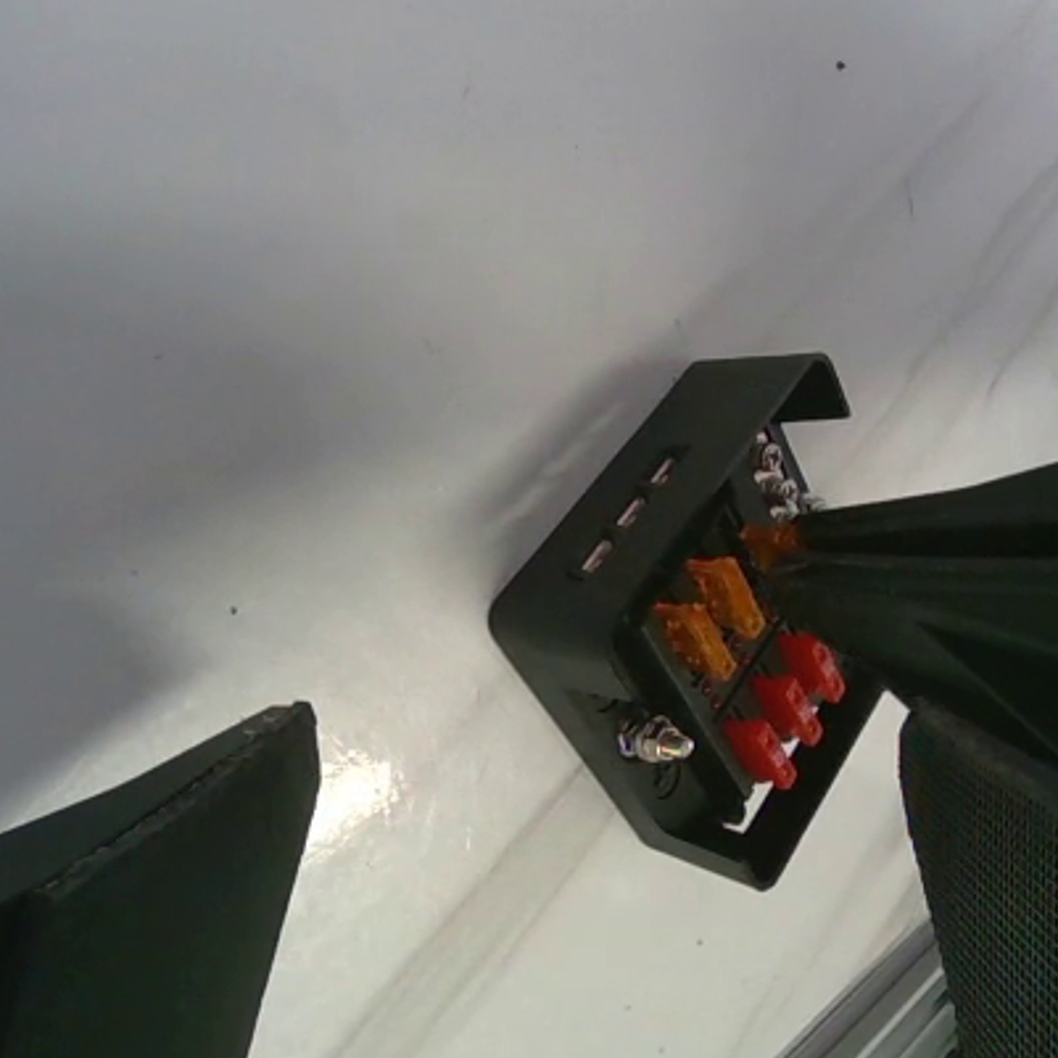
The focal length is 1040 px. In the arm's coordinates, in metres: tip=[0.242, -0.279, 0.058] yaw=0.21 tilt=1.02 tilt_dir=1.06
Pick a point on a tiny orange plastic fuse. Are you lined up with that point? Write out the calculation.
Tiny orange plastic fuse: pixel (721, 581)
Where the gripper would land if lowered vertically: (371, 662)
Gap right in the image ≈ 0.059 m
Gap up in the image ≈ 0.011 m
Image right, in the arm's axes = (cos(yaw), sin(yaw)) = (cos(0.21), sin(0.21)) = (0.978, 0.208)
Image up, in the arm's axes = (-sin(yaw), cos(yaw)) = (-0.208, 0.978)
Move = gap right × image right + gap up × image up = 0.059 × (0.978, 0.208) + 0.011 × (-0.208, 0.978) = (0.055, 0.023) m
New position = tip + move = (0.242, -0.279) + (0.055, 0.023) = (0.297, -0.256) m
Distance to move = √(0.055² + 0.023²) = 0.060 m
Lined up (within 0.02 m)? 0.060 ≥ 0.02, so no
